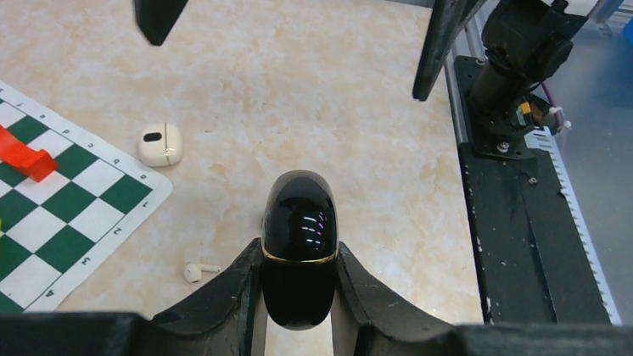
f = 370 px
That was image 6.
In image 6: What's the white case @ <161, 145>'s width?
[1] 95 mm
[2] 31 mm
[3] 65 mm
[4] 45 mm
4
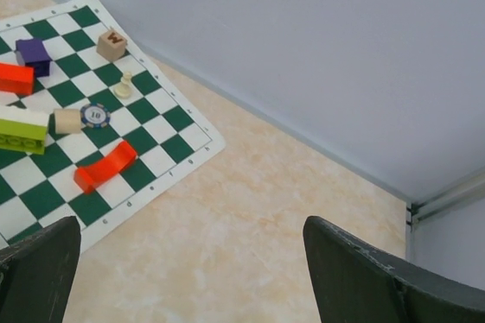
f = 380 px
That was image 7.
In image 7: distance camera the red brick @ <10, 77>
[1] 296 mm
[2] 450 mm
2
